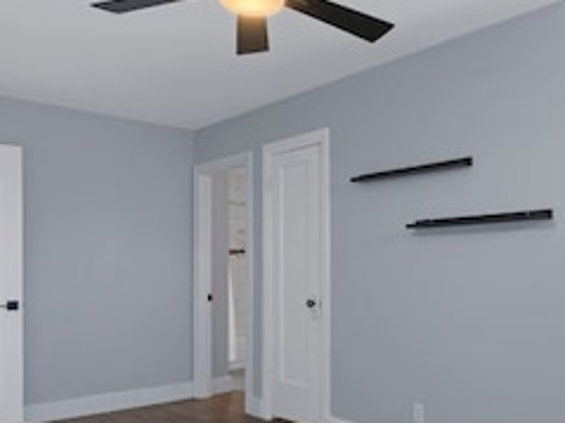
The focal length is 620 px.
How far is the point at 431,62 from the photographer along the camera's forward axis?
390 centimetres

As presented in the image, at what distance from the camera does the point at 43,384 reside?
546 cm

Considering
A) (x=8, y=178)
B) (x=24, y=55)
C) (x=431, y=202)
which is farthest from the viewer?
(x=8, y=178)

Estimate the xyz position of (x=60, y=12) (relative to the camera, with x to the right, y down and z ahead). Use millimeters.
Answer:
(-1135, -1041, 3738)

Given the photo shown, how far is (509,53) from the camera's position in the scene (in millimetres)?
3399

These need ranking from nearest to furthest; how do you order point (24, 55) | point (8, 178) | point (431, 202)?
1. point (431, 202)
2. point (24, 55)
3. point (8, 178)

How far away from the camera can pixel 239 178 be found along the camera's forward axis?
8.17 metres

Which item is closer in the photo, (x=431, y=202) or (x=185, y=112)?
(x=431, y=202)

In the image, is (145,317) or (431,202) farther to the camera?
(145,317)

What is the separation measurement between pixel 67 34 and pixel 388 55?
76.0 inches

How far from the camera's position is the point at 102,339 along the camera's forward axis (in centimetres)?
577

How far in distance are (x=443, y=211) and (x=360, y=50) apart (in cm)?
116

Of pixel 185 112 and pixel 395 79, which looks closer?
pixel 395 79

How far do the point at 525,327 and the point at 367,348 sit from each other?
1.33m

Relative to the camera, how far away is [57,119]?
18.9ft

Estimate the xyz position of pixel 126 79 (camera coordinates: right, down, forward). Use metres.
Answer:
(-1.06, -0.93, 4.90)

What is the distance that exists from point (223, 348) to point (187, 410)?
0.95m

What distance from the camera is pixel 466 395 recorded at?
344 cm

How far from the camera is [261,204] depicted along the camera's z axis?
5364 millimetres

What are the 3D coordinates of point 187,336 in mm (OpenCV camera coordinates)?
(-859, 1243, 6192)

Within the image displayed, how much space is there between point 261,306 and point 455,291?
210cm

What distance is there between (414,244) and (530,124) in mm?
1085

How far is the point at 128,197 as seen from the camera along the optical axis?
603cm
